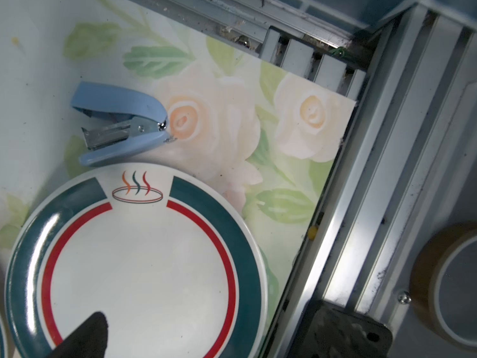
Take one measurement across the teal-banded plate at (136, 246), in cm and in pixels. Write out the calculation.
Real size ≈ 18.2 cm
Edge pixels: (8, 271), (264, 271)
Size in the image = 264 - 8 = 256 px
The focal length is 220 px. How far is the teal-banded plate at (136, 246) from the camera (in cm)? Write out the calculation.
Distance = focal length · real size / size in the image = 220 · 18.2 / 256 = 15.6 cm
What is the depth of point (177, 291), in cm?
17.1
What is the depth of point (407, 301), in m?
0.170
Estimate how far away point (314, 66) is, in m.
0.161
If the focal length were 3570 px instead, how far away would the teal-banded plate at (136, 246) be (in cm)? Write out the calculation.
Distance = focal length · real size / size in the image = 3570 · 18.2 / 256 = 253.8 cm
